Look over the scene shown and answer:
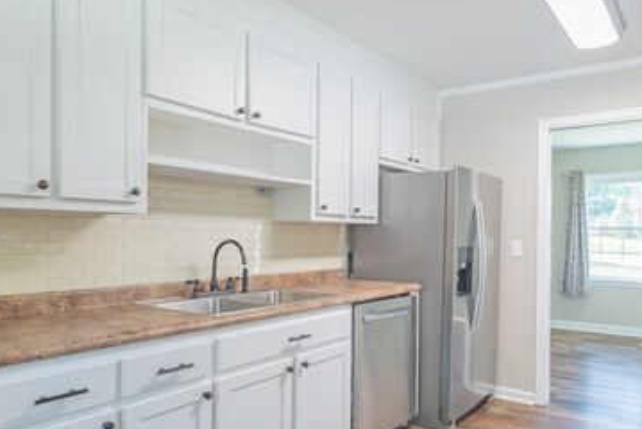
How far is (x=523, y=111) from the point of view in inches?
146

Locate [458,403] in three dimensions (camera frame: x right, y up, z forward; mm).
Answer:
(904, -1229, 3080)

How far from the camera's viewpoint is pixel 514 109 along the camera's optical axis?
375 centimetres

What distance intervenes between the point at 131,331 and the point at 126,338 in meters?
0.04

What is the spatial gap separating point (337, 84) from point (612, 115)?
76.0 inches

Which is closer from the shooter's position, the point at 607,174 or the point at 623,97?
the point at 623,97

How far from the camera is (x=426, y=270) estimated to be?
3.12m

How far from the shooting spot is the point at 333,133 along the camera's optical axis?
2.99 metres

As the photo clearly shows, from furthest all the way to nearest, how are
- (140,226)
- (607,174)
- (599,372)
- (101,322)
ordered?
(607,174)
(599,372)
(140,226)
(101,322)

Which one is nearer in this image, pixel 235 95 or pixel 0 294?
pixel 0 294

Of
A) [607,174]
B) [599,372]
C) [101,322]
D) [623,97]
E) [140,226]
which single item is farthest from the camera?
[607,174]

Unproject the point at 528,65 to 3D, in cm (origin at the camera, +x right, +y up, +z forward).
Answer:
(147, 104, 341)

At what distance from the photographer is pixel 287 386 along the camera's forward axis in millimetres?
2195

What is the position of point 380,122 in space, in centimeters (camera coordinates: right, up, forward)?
(42, 61, 338)

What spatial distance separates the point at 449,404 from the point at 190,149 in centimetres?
214

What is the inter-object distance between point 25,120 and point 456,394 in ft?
8.78

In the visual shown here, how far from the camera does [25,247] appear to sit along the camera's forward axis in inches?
80.7

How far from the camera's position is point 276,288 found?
9.76 ft

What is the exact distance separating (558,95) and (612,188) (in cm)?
329

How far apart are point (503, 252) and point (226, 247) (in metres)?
2.13

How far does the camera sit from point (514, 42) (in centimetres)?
301

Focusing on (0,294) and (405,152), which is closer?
(0,294)

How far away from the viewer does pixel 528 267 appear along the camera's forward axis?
11.7 ft
